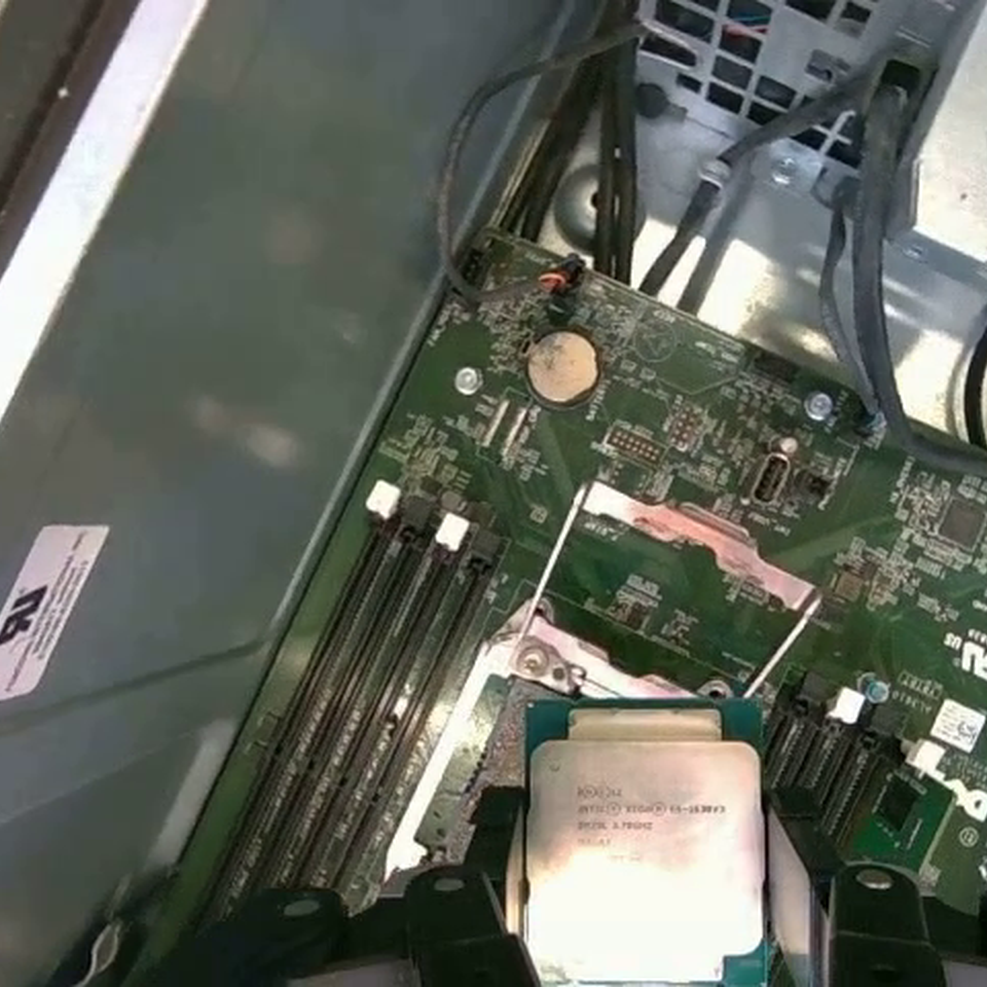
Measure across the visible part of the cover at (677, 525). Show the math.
Real size ≈ 6.9 cm
Endpoints: (594, 486), (813, 590)
Size in the image = √((813 − 594)² + (590 − 486)²) = 242 px
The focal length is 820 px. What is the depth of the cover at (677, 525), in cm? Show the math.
Depth = focal length × real size ÷ size in the image = 820 × 6.9 ÷ 242 = 23.4 cm
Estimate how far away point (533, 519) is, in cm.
23.4
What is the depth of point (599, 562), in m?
0.234
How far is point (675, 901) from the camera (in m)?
0.148
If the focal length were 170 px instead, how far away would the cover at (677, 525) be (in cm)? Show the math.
Depth = focal length × real size ÷ size in the image = 170 × 6.9 ÷ 242 = 4.8 cm
